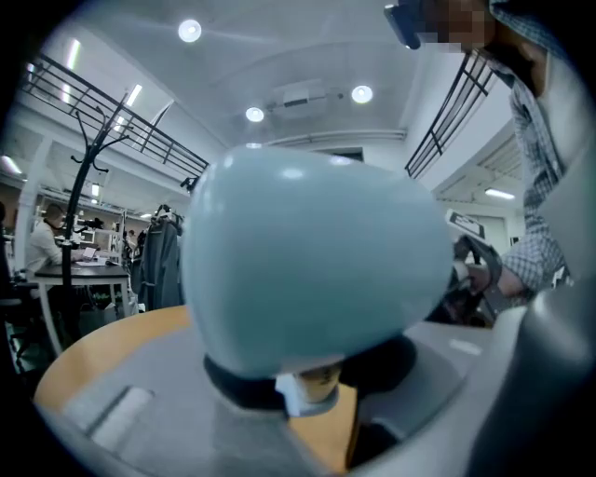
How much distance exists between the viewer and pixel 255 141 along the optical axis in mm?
4176

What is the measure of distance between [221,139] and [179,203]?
97.80 inches

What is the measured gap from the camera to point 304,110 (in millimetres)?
3140

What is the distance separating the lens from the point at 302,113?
3.24 meters

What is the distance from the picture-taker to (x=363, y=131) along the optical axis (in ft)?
10.93

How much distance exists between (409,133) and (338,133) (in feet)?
6.75

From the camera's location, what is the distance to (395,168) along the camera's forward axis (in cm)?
332.8

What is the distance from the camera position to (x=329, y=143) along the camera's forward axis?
3.85 metres

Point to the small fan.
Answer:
(307, 261)

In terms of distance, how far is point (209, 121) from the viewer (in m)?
2.94

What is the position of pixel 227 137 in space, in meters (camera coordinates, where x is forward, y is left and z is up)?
(3.753, 2.512, 3.315)

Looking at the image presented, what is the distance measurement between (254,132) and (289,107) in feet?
4.73

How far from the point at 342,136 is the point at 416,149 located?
2.10m

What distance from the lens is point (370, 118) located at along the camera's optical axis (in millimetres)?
3128

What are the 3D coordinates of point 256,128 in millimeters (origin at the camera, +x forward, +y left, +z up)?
(3654, 1476, 3442)
